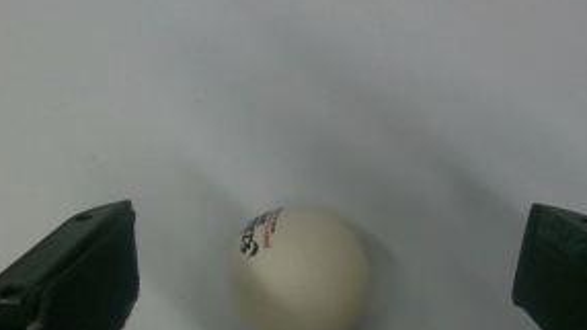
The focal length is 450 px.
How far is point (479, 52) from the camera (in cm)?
16.7
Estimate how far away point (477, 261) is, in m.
0.147
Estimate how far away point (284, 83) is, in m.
0.166
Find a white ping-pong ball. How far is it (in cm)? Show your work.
Position in the image: (298, 279)
Edge pixels: (232, 280), (368, 280)
Apparent span = 368 − 232 = 136 px
Physical span ≈ 3.5 cm
Distance = focal length × physical span / apparent span = 450 × 3.5 / 136 = 11.6 cm
